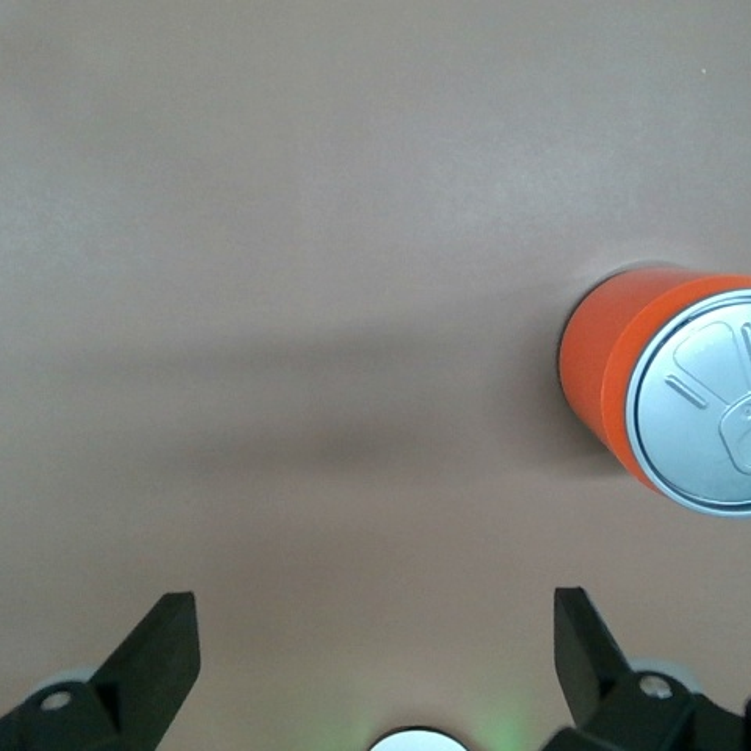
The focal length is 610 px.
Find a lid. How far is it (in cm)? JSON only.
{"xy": [745, 407], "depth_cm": 42.2}
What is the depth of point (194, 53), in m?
0.58
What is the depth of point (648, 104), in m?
0.57
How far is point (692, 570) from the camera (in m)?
0.66
